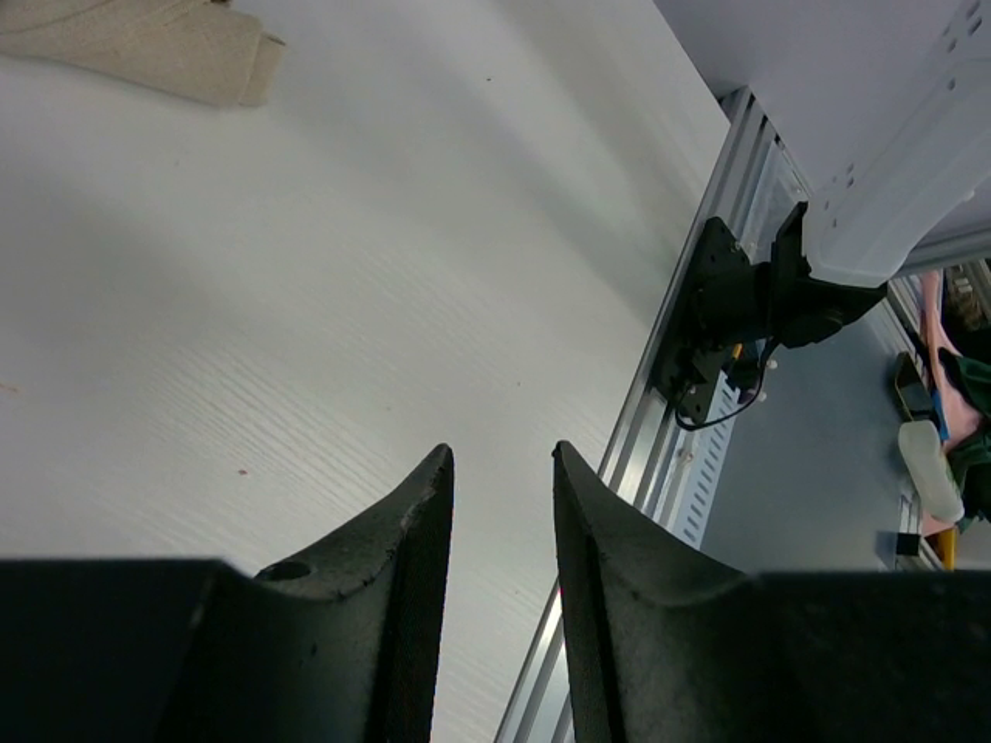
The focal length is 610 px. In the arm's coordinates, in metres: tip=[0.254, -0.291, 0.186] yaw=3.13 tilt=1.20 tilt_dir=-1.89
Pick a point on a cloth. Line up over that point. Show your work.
Cloth: pixel (208, 53)
Where the gripper would land: (270, 478)
Offset right in the picture ≈ -0.050 m
Offset up in the picture ≈ 0.201 m
Picture right, in the arm's axes = (cos(yaw), sin(yaw)) = (cos(3.13), sin(3.13)) = (-1.000, 0.012)
Picture up, in the arm's axes = (-sin(yaw), cos(yaw)) = (-0.012, -1.000)
Move = offset right × picture right + offset up × picture up = -0.050 × (-1.000, 0.012) + 0.201 × (-0.012, -1.000) = (0.048, -0.202) m
Target = tip + move = (0.254, -0.291) + (0.048, -0.202) = (0.302, -0.493) m
Distance to move = √(0.048² + (-0.202)²) = 0.208 m
Lined up already (within 0.02 m)? 0.208 ≥ 0.02, so no
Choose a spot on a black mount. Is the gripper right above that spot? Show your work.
Black mount: pixel (731, 302)
Where the gripper would land: (270, 478)
Offset right in the picture ≈ 0.341 m
Offset up in the picture ≈ 0.147 m
Picture right, in the arm's axes = (cos(yaw), sin(yaw)) = (cos(3.13), sin(3.13)) = (-1.000, 0.012)
Picture up, in the arm's axes = (-sin(yaw), cos(yaw)) = (-0.012, -1.000)
Move = offset right × picture right + offset up × picture up = 0.341 × (-1.000, 0.012) + 0.147 × (-0.012, -1.000) = (-0.343, -0.143) m
Target = tip + move = (0.254, -0.291) + (-0.343, -0.143) = (-0.089, -0.434) m
Distance to move = √((-0.343)² + (-0.143)²) = 0.372 m
Lined up (within 0.02 m)? 0.372 ≥ 0.02, so no
